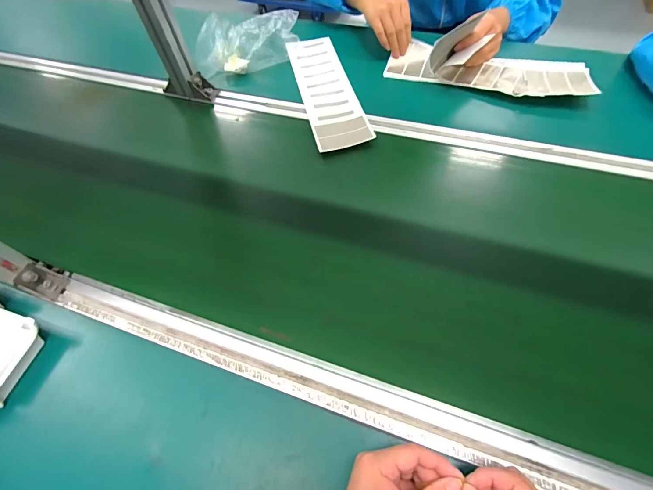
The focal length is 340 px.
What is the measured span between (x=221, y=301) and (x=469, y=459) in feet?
1.129

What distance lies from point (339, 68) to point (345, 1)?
170 millimetres

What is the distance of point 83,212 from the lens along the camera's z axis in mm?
586

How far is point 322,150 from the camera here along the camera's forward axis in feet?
1.933

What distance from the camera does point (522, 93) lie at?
611 millimetres

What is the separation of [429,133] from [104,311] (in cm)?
57.9

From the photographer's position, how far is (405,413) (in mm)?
370

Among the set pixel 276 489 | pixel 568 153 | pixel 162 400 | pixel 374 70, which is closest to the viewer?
pixel 276 489

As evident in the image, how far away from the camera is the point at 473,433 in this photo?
1.171 ft

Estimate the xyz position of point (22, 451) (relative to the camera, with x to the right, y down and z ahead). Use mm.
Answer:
(-348, 236, 391)

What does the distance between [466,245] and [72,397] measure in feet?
1.761

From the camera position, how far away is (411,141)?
1.931 feet

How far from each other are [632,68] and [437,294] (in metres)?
0.642

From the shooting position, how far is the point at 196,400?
0.398 metres

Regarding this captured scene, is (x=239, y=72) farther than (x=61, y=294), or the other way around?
(x=239, y=72)

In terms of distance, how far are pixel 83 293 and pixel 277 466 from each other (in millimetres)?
367

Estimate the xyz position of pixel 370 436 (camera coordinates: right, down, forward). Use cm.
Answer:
(4.7, 20.4, 36.4)

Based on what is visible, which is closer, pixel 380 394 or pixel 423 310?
pixel 380 394

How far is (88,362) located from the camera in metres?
0.430

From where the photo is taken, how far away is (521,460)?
1.122ft

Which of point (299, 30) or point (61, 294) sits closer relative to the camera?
point (61, 294)

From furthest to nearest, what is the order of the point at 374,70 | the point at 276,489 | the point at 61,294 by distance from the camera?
the point at 374,70 > the point at 61,294 > the point at 276,489

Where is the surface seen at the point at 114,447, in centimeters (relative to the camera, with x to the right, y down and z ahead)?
(-23.8, 22.7, 38.4)
